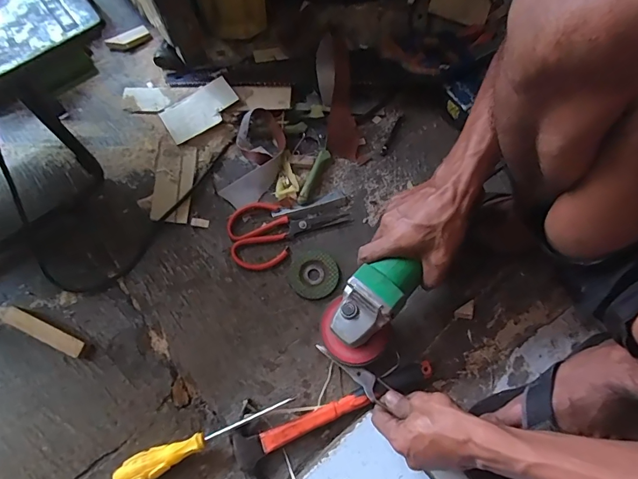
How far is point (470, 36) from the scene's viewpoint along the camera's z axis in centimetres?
69.5

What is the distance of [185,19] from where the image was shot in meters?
0.61

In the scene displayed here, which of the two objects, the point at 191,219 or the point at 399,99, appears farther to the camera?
the point at 399,99

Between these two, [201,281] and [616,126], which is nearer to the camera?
[616,126]

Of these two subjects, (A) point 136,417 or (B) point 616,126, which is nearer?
(B) point 616,126

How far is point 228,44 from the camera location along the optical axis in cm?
69.7

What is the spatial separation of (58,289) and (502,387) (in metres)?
0.59

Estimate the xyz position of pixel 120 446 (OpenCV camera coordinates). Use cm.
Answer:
(-23.9, 24.9, 48.2)

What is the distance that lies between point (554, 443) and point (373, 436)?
0.20 m

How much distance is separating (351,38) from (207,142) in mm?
310

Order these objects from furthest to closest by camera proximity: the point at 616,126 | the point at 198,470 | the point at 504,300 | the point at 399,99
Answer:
the point at 399,99
the point at 504,300
the point at 198,470
the point at 616,126

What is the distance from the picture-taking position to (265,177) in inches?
23.64

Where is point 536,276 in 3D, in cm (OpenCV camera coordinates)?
(30.5, 5.2, 56.5)

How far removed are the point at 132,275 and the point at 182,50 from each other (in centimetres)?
36.6

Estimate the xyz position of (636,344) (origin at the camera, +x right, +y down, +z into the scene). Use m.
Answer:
(0.303, 0.100, 0.384)

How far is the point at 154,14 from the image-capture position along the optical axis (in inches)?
23.77

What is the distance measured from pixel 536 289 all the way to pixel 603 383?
0.518ft

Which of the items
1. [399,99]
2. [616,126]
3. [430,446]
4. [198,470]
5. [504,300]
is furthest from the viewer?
[399,99]

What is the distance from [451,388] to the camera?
520mm

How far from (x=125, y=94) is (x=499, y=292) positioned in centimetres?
65.3

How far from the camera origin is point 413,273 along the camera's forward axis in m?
0.46

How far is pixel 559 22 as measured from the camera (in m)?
0.21

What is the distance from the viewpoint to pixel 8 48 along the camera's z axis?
0.38m
